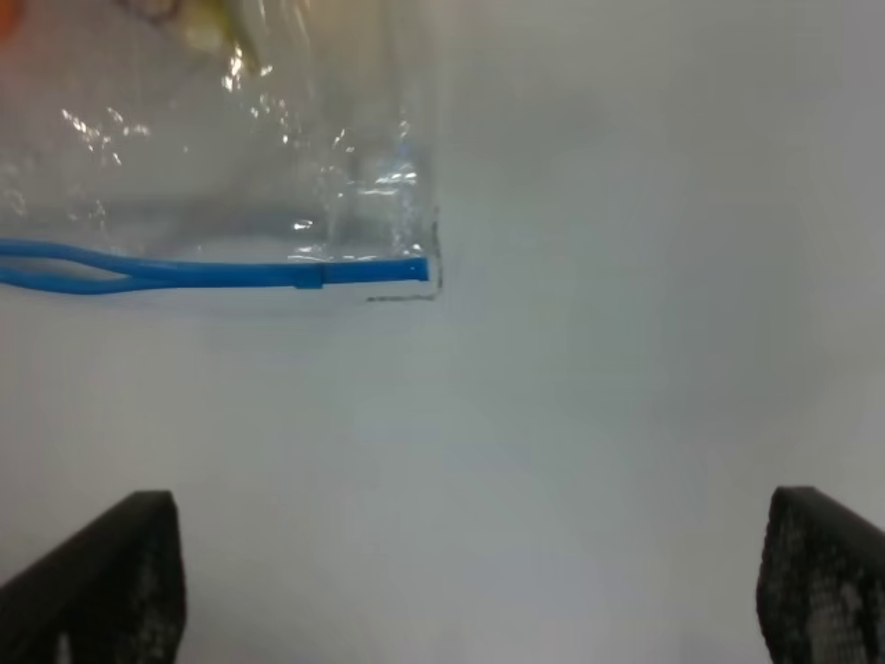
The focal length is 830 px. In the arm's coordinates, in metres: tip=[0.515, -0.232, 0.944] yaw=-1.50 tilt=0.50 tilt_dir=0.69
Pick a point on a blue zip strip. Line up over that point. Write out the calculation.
Blue zip strip: at (140, 273)
Where the gripper would land: (620, 417)
Gap right in the picture ≈ -0.223 m
Gap up in the picture ≈ 0.065 m
Picture right, in the arm's axes = (cos(yaw), sin(yaw)) = (cos(-1.50), sin(-1.50)) = (0.071, -0.997)
Picture up, in the arm's axes = (-sin(yaw), cos(yaw)) = (0.997, 0.071)
Move = gap right × picture right + gap up × picture up = -0.223 × (0.071, -0.997) + 0.065 × (0.997, 0.071) = (0.049, 0.227) m
New position = tip + move = (0.515, -0.232) + (0.049, 0.227) = (0.564, -0.005) m
Length of the move = √(0.049² + 0.227²) = 0.232 m
Lined up to begin with (within 0.02 m)? 0.232 ≥ 0.02, so no
